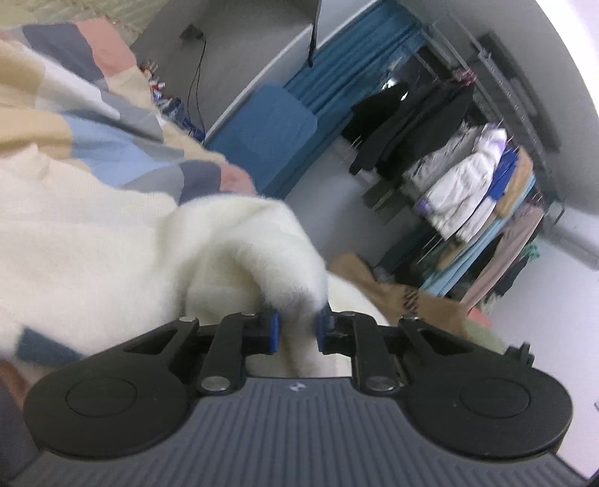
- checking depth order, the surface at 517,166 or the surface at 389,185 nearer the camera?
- the surface at 517,166
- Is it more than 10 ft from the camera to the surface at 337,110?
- no
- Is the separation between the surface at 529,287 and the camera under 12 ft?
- yes
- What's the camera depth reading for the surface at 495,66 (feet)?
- approximately 4.2 ft
